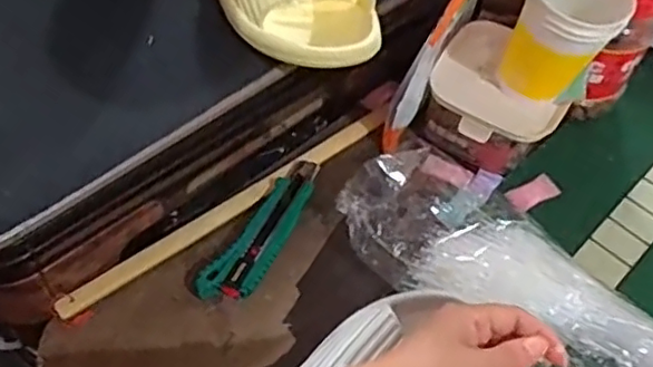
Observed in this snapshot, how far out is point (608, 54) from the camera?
1.921 ft

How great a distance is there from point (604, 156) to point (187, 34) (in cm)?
38.6

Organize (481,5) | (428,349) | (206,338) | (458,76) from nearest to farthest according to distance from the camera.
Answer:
(428,349), (206,338), (458,76), (481,5)

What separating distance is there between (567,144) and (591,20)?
145 millimetres

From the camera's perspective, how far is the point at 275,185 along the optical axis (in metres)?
0.55

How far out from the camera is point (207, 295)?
0.48 meters

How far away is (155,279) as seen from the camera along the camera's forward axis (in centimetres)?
48.5

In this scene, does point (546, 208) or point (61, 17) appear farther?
point (546, 208)

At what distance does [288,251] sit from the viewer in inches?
20.27

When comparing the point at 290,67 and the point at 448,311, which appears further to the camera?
the point at 290,67

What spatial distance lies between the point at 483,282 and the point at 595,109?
0.787 feet

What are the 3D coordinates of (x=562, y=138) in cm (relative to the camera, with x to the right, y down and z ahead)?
(21.2, -3.9, 62.3)

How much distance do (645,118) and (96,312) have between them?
0.53m

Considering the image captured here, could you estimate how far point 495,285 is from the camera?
0.48 m

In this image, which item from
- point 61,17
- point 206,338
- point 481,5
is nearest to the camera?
point 206,338

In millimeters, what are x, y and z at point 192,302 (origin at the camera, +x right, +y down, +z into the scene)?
(-102, 90, 476)

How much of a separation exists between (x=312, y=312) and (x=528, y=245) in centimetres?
16.7

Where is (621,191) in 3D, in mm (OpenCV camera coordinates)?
(255, 9, 601)

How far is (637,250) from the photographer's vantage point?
22.14 inches

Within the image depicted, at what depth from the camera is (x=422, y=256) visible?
500mm

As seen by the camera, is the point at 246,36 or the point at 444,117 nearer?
the point at 246,36

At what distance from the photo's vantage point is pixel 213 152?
19.28 inches

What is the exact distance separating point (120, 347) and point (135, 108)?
0.563ft
